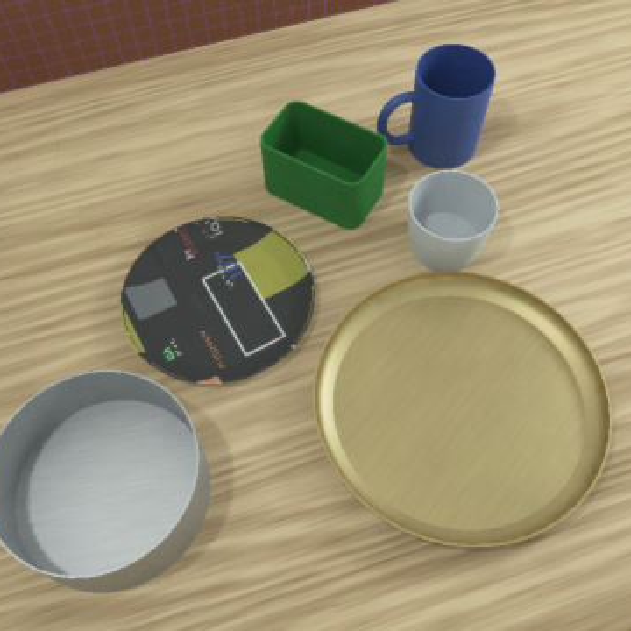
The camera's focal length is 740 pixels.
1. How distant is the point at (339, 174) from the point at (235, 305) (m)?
About 0.178 meters.
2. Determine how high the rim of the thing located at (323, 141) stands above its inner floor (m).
About 0.064 meters.
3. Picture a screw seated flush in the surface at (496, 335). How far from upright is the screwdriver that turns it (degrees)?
About 0°.
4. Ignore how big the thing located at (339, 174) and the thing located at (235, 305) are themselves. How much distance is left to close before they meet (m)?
About 0.041 meters.
